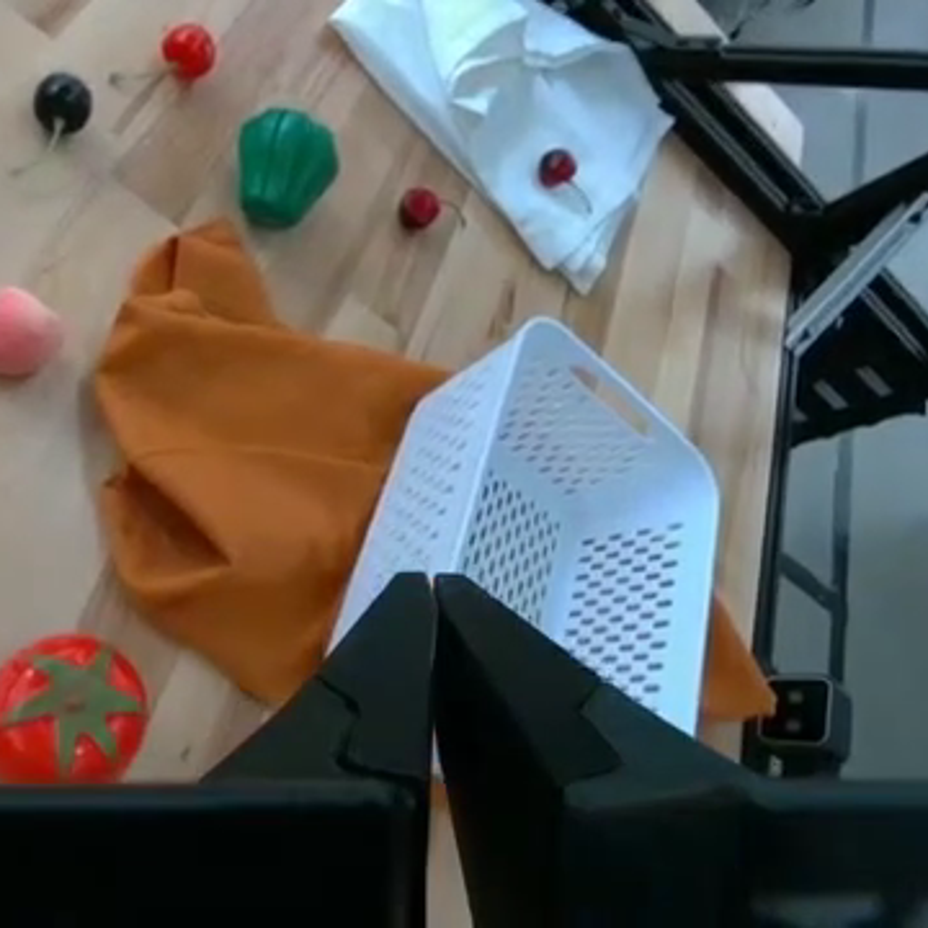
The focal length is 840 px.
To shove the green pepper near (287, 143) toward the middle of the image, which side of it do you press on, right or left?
left
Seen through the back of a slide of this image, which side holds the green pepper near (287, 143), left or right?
right
